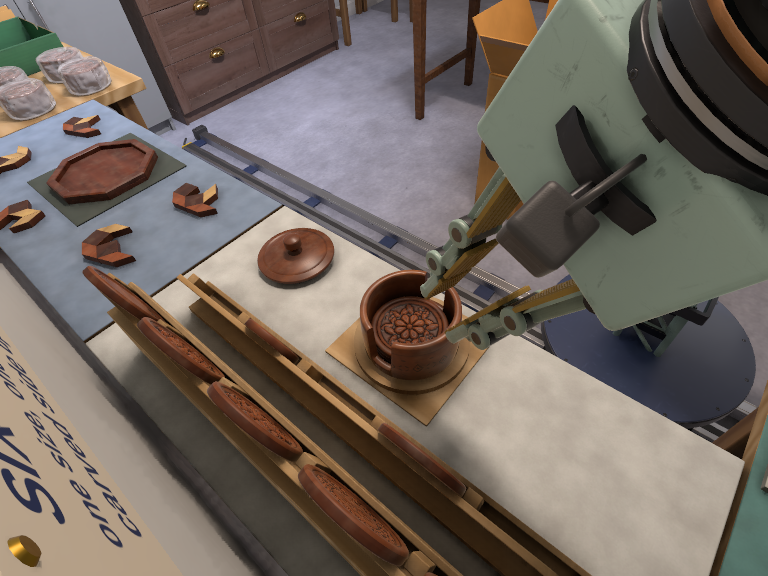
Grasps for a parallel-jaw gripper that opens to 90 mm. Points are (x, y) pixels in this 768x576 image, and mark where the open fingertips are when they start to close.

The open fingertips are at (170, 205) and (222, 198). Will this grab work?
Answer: Yes

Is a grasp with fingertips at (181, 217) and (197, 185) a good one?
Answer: Yes

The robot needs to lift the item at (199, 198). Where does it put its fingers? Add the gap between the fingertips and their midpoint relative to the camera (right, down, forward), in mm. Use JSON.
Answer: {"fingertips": [[171, 211], [223, 191]], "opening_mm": 90, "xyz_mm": [-312, -146, 732]}

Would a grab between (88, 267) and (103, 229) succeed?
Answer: Yes

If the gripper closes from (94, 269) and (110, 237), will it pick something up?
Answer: No

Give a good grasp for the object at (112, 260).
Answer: [[77, 260], [127, 243]]

